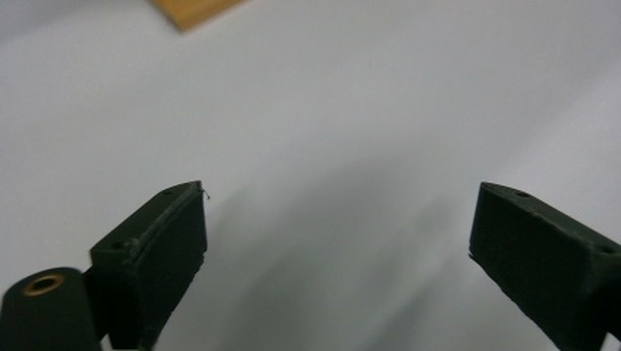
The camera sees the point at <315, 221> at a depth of 13.2 cm.
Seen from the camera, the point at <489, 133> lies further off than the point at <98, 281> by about 8.8 cm.
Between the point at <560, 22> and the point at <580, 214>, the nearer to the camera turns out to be the point at <580, 214>.
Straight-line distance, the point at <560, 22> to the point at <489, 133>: 10.0 cm.
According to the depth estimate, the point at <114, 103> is 17.1 cm from the camera.
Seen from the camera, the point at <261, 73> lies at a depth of 17.6 cm.
